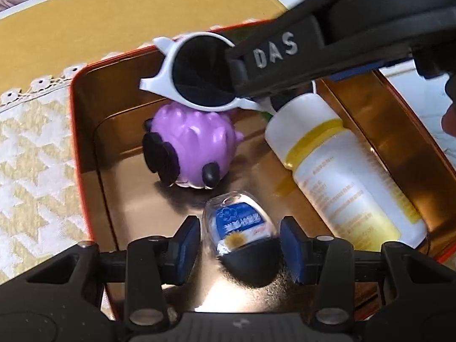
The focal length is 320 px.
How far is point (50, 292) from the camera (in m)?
0.060
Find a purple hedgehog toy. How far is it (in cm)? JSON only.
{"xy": [187, 145], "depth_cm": 16.5}
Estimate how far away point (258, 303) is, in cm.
16.7
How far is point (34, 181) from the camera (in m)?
0.197
